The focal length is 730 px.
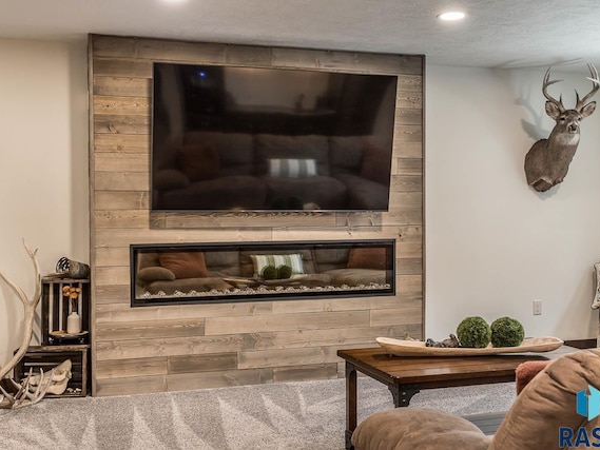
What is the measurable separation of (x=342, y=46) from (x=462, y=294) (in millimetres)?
2211

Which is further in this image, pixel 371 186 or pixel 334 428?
pixel 371 186

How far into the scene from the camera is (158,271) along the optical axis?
4.87 metres

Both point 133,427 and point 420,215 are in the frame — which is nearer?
point 133,427

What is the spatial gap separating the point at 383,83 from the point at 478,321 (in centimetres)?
221

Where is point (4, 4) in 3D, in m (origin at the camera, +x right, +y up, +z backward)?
(-1.62, 1.21, -3.98)

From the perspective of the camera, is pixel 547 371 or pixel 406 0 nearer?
pixel 547 371

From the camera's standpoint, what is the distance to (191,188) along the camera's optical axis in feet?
15.8

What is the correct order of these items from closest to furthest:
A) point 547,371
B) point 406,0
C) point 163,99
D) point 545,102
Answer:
point 547,371
point 406,0
point 163,99
point 545,102

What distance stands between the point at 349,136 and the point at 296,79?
56cm

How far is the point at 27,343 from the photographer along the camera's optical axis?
178 inches

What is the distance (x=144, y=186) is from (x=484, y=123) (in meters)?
2.80

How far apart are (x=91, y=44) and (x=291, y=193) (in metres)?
1.63

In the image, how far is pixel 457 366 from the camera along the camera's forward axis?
130 inches

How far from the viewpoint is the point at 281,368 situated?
202 inches

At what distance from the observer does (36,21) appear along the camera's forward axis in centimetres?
433

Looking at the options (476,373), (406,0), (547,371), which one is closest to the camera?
(547,371)

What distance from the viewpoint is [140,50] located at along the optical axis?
474 cm

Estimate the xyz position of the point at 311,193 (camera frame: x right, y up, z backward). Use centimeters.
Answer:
(8, 22, -509)

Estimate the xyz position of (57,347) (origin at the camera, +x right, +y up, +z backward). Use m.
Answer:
(-1.56, -0.78, -4.64)

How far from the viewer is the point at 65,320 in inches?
191

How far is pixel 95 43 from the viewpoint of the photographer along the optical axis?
465cm

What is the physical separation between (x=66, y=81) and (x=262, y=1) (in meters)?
1.69
